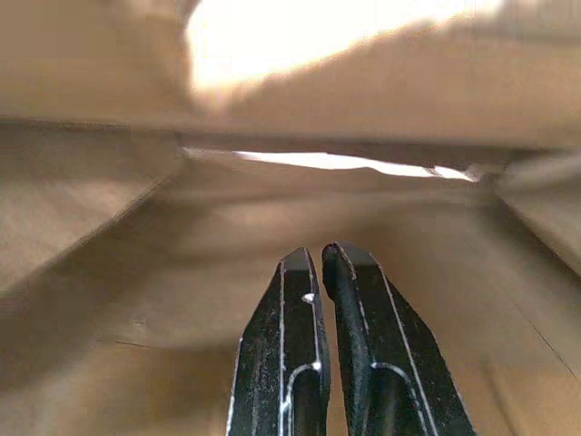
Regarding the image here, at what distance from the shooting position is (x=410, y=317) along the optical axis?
6.9 centimetres

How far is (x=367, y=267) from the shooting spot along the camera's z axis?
0.079 m

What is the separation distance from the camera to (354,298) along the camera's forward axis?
0.235 ft

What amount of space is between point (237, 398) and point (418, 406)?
29 millimetres

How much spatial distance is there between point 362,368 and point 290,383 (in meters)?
0.013

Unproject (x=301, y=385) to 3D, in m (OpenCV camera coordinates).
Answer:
(0.003, 0.029, 0.062)

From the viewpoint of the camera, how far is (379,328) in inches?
2.58

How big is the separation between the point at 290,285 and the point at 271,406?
2.6cm

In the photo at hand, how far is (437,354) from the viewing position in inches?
2.51

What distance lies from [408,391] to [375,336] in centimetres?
1.0

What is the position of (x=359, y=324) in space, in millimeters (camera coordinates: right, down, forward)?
(14, 20, 68)

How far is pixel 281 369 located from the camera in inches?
2.38

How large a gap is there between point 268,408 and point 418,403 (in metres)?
0.024

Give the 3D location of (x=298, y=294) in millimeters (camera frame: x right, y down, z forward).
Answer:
(3, 16, 76)

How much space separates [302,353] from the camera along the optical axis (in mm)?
65

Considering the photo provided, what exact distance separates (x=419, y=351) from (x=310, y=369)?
0.020 metres

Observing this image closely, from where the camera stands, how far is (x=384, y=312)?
0.224 feet

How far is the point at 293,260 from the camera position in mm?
82
